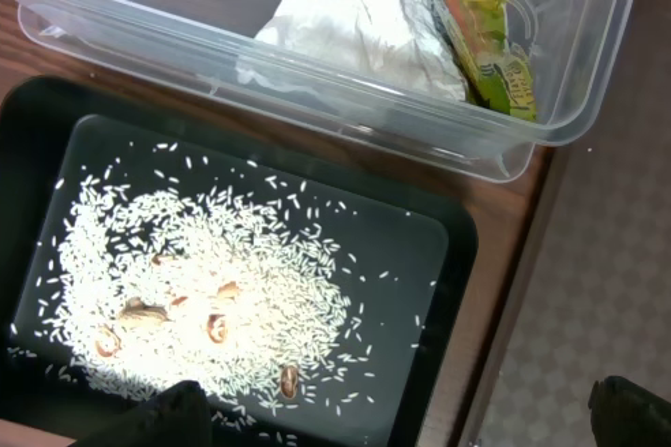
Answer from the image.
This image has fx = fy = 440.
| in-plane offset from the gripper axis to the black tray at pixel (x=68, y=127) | 0.205 m left, 0.018 m up |
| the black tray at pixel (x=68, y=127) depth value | 0.274 m |
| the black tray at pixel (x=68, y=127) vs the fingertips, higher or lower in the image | higher |
